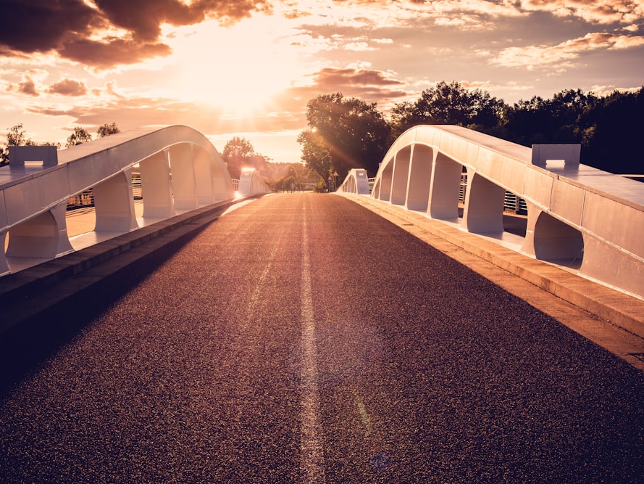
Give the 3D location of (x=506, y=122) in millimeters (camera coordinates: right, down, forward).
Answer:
(22672, -14695, 59556)

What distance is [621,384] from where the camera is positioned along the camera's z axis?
13.9 ft

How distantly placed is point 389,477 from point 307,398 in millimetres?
1127

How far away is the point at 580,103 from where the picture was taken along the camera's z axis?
214ft

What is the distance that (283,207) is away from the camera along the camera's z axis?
26259 millimetres

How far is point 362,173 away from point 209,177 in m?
22.0

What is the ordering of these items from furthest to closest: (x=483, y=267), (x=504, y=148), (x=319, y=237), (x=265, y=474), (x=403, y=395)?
(x=319, y=237) → (x=504, y=148) → (x=483, y=267) → (x=403, y=395) → (x=265, y=474)

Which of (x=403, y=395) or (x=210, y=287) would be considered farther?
(x=210, y=287)

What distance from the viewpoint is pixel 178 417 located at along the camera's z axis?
364cm

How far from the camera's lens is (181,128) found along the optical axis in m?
18.5

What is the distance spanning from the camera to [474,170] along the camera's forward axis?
1212 cm

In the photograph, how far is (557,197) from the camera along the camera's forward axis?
27.7 feet

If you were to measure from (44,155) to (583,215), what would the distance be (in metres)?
9.89

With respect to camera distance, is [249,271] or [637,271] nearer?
[637,271]

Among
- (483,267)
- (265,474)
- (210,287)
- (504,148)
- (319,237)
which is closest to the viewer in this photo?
(265,474)

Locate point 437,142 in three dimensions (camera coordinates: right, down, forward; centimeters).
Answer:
(369, -316, 1537)

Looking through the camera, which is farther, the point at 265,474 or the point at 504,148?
the point at 504,148

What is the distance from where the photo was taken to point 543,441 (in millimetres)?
3382

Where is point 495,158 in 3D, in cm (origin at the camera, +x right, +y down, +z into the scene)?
(391, -188, 1092)

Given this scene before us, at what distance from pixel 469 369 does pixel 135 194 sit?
44311 mm

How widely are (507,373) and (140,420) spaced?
3224 millimetres

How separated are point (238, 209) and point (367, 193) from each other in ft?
62.4

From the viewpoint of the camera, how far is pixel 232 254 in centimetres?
1079
